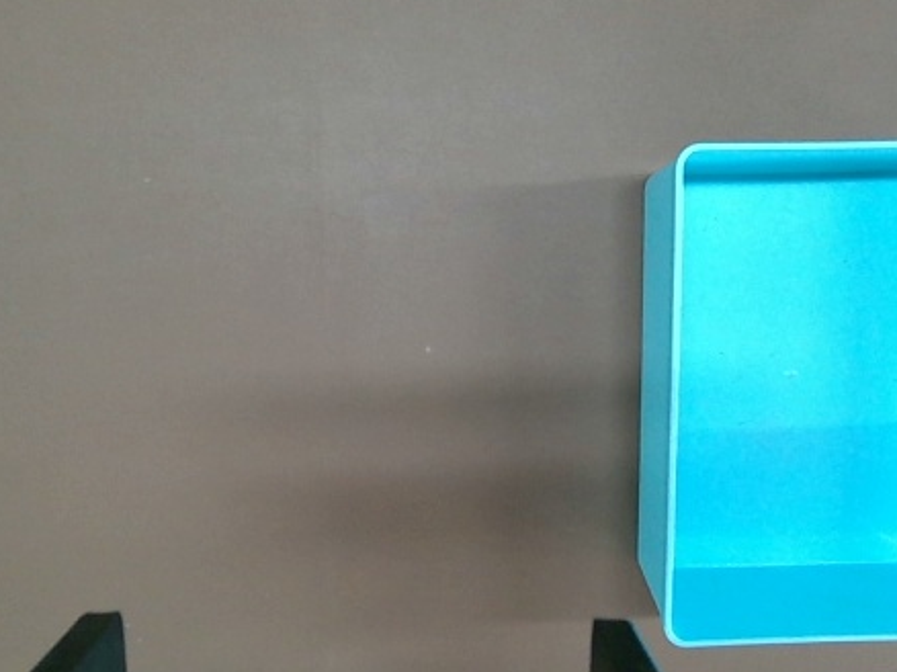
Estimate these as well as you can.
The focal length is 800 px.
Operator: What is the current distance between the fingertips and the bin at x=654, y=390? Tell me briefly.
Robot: Right now, the bin at x=654, y=390 is 425 mm from the gripper tips.
